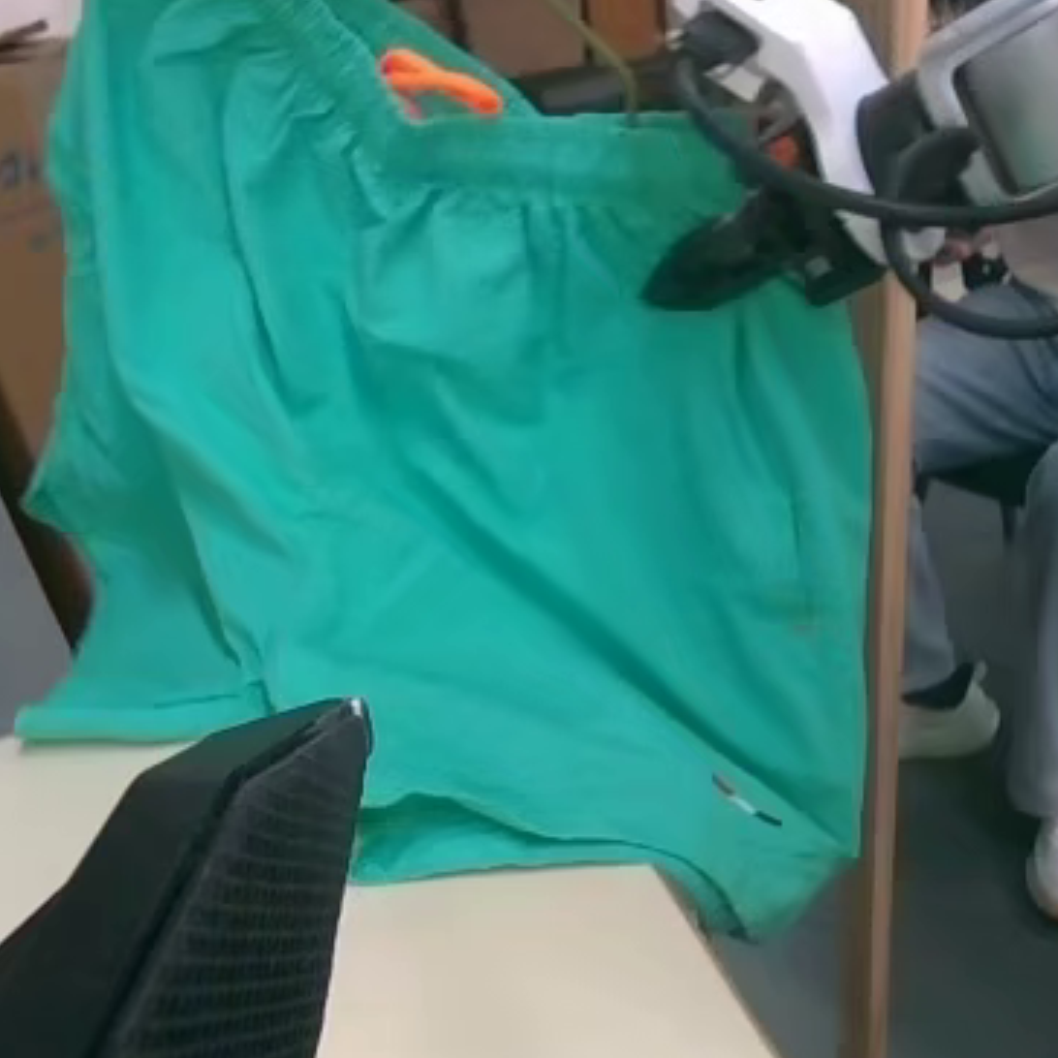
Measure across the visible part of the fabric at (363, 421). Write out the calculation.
True span ≈ 32.2 cm
Edge pixels: (59, 404), (868, 450)
Span in pixels = √((868 - 59)² + (450 - 404)²) = 810 px
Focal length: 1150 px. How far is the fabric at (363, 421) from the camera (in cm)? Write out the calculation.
Distance from the camera = focal length × true span / span in pixels = 1150 × 32.2 / 810 = 45.7 cm
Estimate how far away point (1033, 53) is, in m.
0.298
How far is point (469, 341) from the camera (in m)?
0.426
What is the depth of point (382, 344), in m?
0.430
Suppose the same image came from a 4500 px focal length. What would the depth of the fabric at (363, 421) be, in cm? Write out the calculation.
Distance from the camera = focal length × true span / span in pixels = 4500 × 32.2 / 810 = 178.9 cm
